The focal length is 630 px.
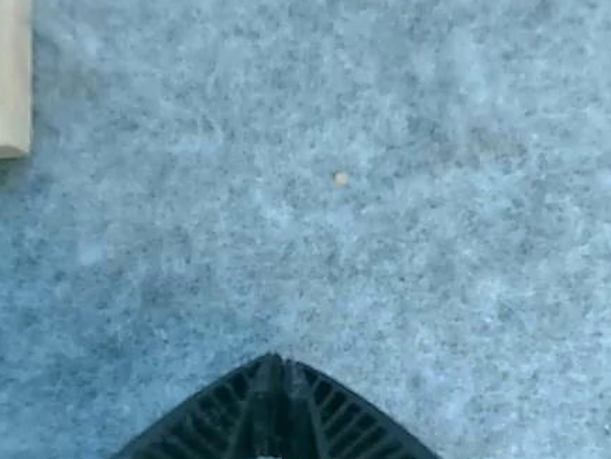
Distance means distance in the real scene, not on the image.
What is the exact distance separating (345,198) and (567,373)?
0.06 metres

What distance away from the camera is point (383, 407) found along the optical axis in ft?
0.43

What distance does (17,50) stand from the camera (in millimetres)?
133

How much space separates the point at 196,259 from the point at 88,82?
4.5 centimetres

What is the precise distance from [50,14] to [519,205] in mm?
110

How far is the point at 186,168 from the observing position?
0.452 ft

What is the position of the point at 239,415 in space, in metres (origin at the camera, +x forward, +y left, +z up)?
(0.108, 0.011, -0.032)

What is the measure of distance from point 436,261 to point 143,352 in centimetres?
6.4

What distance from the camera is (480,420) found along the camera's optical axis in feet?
0.43

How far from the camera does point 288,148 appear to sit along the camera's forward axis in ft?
0.46

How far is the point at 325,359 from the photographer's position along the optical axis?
0.13 meters

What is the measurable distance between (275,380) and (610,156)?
0.09 m

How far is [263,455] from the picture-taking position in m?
0.11

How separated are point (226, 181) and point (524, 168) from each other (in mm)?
65

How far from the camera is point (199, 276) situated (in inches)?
5.28

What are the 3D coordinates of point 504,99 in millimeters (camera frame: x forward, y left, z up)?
(141, -44, 29)

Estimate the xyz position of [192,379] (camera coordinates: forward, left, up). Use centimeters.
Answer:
(13.1, 2.3, -3.1)

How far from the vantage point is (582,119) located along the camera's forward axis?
141mm
